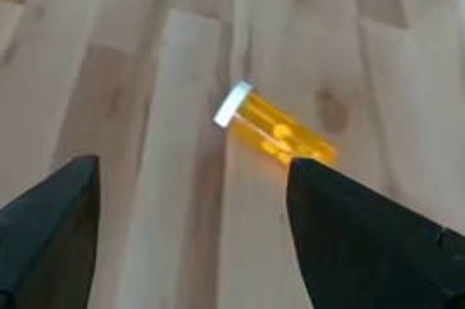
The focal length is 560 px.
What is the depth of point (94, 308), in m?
0.235
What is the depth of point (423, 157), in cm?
32.7
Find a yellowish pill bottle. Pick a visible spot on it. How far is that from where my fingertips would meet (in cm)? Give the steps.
Where the fingertips would meet: at (205, 185), depth ≈ 11.0 cm
Yellowish pill bottle: at (247, 115), depth ≈ 30.4 cm
Ahead = object depth - fingertip depth = 30.4 - 11.0 = 19.4 cm
Right of the fingertips ≈ 4.1 cm
Down from the fingertips ≈ -0.4 cm
Straight-line distance = sqrt(ahead^2 + right^2 + down^2) = sqrt(19.4^2 + 4.1^2 + (-0.4)^2) = 19.8 cm
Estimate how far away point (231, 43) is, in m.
0.360
